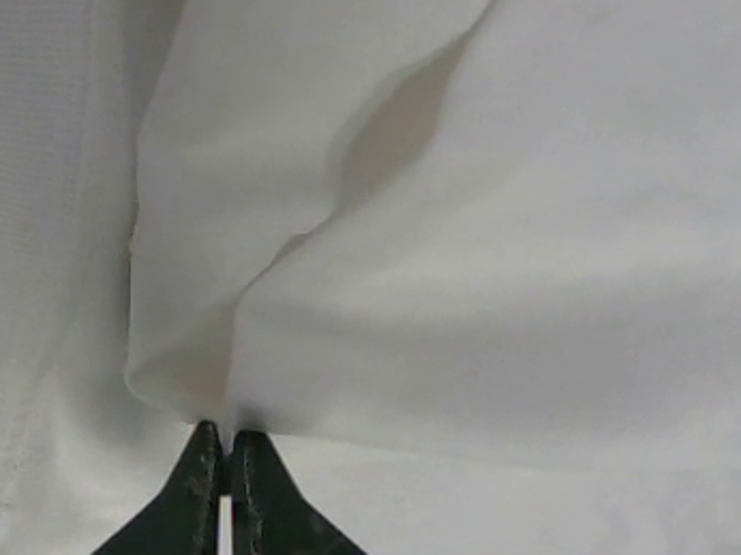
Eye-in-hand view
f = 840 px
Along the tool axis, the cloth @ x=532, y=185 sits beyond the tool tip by 1.0 inches.
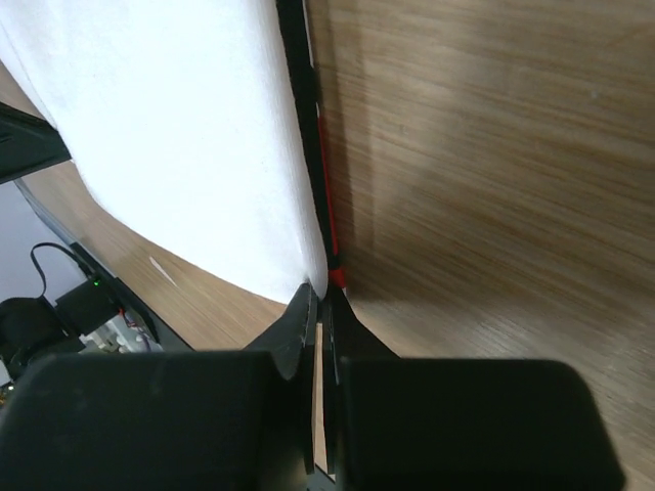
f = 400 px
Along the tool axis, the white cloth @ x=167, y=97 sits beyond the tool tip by 1.9 inches.
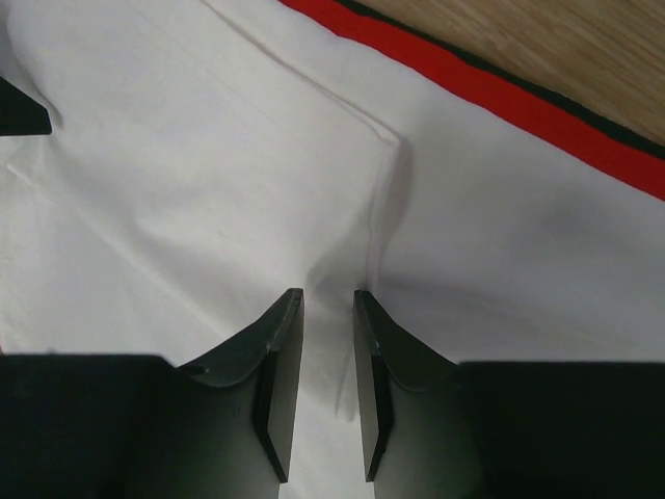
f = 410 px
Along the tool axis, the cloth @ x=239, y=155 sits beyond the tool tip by 1.7 inches.
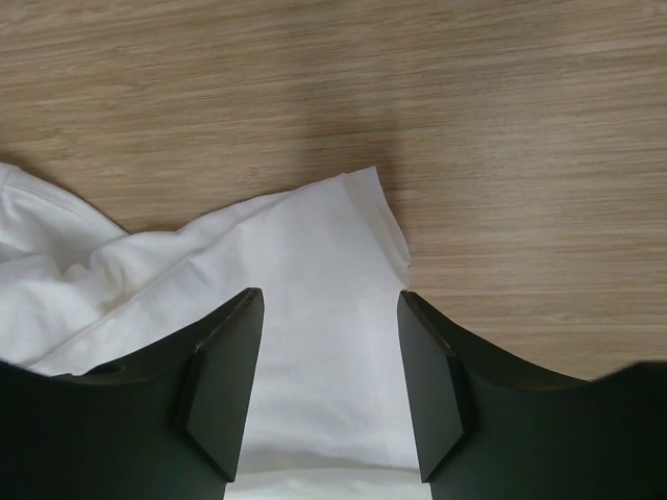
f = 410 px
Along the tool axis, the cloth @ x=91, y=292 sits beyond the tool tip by 1.4 inches.
